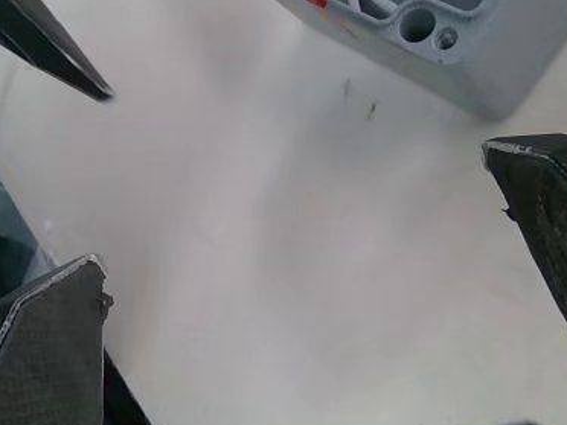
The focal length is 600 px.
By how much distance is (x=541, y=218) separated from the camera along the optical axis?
0.09 meters

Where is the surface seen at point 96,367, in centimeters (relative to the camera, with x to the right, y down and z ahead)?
(-3.0, 2.5, 9.5)

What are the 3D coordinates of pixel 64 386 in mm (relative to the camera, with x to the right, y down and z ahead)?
(-31, 25, 83)

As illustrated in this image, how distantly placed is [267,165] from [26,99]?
0.440ft

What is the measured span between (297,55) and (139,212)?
0.08 metres

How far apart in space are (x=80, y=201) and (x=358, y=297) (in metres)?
0.12

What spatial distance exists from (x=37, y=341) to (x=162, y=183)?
0.14m

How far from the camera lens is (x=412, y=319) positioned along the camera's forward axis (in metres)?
0.17

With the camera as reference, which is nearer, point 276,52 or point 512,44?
point 512,44

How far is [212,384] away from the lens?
0.18 meters

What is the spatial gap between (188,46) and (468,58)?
131 mm

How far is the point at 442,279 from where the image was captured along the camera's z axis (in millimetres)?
165

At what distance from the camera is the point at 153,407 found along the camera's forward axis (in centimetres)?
19.1

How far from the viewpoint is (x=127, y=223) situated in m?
0.22

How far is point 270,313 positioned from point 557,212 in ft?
0.37

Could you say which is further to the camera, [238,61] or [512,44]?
[238,61]

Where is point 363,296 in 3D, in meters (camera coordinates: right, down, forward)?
(0.022, 0.024, 0.173)

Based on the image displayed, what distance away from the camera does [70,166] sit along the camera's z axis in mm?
238

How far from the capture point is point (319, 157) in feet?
0.63

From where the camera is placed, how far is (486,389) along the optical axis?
15.3cm
